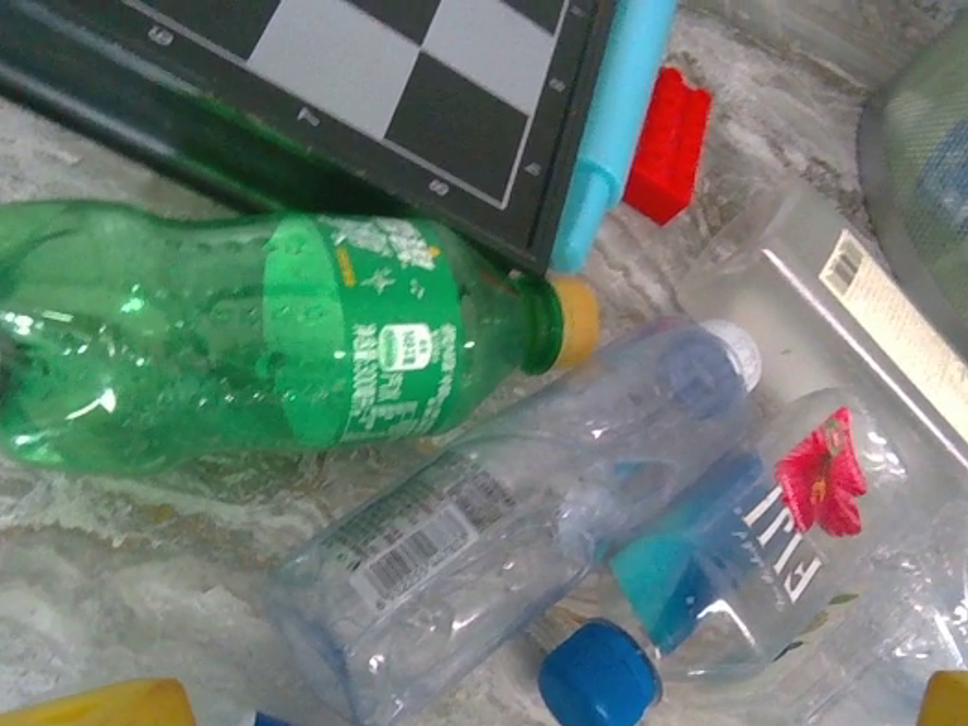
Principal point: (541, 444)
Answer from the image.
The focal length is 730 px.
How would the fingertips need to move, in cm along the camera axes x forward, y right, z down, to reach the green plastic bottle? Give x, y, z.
(5.5, -7.8, -5.6)
